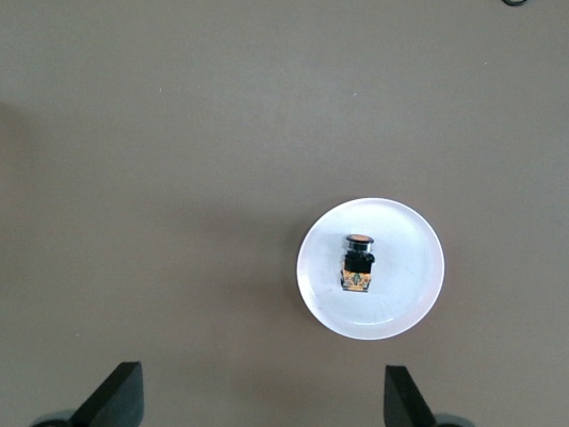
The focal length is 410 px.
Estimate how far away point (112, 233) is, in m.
0.541
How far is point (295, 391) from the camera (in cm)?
56.8
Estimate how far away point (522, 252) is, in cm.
52.9
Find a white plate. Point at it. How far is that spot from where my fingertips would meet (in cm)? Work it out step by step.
Where the fingertips would meet: at (267, 375), depth: about 16.4 cm
White plate: at (406, 281), depth: about 53.3 cm
Forward = object depth - fingertip depth = 53.3 - 16.4 = 36.9 cm
Right of the fingertips: about 15.5 cm
Down from the fingertips: about 1.3 cm
Straight-line distance = sqrt(forward^2 + right^2 + down^2) = sqrt(36.9^2 + 15.5^2 + 1.3^2) = 40.0 cm
